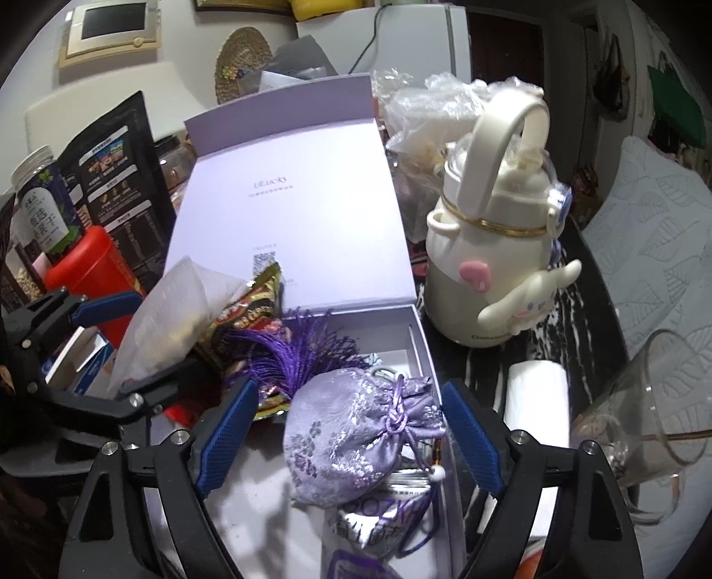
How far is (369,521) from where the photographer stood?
0.311 feet

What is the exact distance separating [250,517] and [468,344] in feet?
0.710

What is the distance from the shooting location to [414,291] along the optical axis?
191 mm

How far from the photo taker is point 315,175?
234mm

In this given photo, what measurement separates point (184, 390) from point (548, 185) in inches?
9.28

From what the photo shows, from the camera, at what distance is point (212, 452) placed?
0.068m

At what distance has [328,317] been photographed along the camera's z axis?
190 millimetres

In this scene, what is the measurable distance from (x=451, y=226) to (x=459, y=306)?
0.059 m

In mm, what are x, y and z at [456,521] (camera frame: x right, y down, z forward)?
(54, 110, 99)

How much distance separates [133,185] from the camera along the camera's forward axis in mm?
222

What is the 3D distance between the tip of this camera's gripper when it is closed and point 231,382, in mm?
74

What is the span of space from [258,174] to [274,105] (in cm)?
9.0

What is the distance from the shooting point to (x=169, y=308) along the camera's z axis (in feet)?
0.356

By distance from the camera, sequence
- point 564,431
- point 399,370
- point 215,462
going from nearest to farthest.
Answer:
1. point 215,462
2. point 564,431
3. point 399,370

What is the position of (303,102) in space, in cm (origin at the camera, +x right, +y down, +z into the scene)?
(-5.2, -22.0, 23.8)

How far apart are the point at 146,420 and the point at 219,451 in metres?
0.048

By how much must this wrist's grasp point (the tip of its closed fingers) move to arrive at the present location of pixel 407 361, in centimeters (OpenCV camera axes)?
(4.5, 1.1, 8.9)

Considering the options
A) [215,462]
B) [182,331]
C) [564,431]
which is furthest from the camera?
[564,431]

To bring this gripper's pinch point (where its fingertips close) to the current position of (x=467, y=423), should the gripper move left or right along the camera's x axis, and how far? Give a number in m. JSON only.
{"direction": "right", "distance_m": 0.041}

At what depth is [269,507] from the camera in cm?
14.8

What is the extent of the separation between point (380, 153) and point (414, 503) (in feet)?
0.899

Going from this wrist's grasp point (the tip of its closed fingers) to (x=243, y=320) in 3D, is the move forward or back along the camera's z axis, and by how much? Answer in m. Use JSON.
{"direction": "forward", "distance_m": 0.025}

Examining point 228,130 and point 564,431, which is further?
point 228,130

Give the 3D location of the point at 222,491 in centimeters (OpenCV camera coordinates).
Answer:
(-9.7, 14.3, 15.6)

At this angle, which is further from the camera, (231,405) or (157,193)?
(157,193)

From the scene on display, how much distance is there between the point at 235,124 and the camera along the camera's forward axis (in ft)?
0.811

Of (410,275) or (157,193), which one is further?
(157,193)
